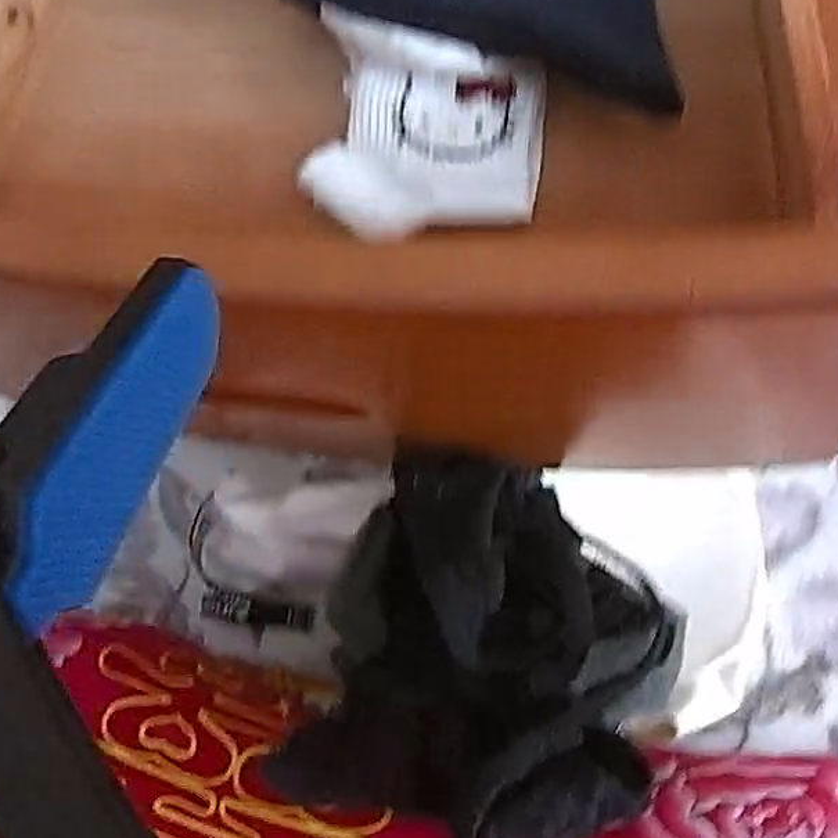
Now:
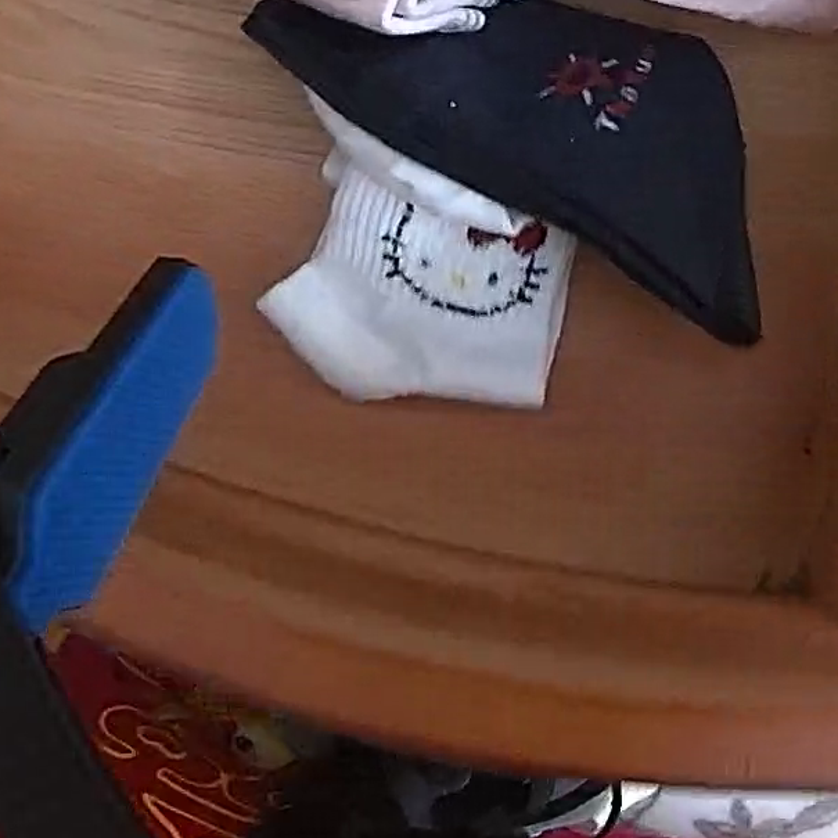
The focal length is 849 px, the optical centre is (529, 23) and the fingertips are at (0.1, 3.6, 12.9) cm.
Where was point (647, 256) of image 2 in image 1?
[589, 58]
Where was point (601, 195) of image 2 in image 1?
[549, 28]
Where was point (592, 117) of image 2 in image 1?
out of view
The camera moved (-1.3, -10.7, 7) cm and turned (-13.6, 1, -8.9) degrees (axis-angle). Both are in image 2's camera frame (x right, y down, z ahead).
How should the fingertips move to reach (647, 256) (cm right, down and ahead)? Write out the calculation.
Match in image 1: (589, 58)
Lens distortion: small
Without the rotation = (589, 58) rotated by (13.6, -1, 8.9) degrees = (585, -137)
Parallax in y = -137 - 256 = -393 px
Pixels from centre = -137 - 23 = -160 px
Depth = (focal length · move down - pixels from centre · move ahead) / parallax = (849 · (-10.7) - (-160) · 7) / (-393) = (-9084.3 - (-1120)) / (-393) = -7964.3 / (-393) = 20.3 cm
Right of the camera ≈ 2.9 cm
Down from the camera ≈ 5.8 cm
Offset = (right, down, depth) - fingertips = (2.9, 5.8, 20.3) - (0.1, 3.6, 12.9) = (2.8, 2.2, 7.4) cm
If I closed now, would that point be between the fingertips? no
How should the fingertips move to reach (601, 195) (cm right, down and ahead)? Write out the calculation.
Match in image 1: (549, 28)
Lens distortion: small
Without the rotation = (549, 28) rotated by (13.6, -1, 8.9) degrees = (549, -174)
Parallax in y = -174 - 195 = -369 px
Pixels from centre = -174 - 23 = -197 px
Depth = (focal length · move down - pixels from centre · move ahead) / parallax = (849 · (-10.7) - (-197) · 7) / (-369) = (-9084.3 - (-1379)) / (-369) = -7705.3 / (-369) = 20.9 cm
Right of the camera = (x - centre x) · depth / focal length = (601 - 529) · 20.9 / 849 = 1.8 cm
Down from the camera = (y - centre y) · depth / focal length = (195 - 23) · 20.9 / 849 = 4.2 cm
Offset = (right, down, depth) - fingertips = (1.8, 4.2, 20.9) - (0.1, 3.6, 12.9) = (1.7, 0.6, 8.0) cm
If I closed now, would that point be between the fingertips? no
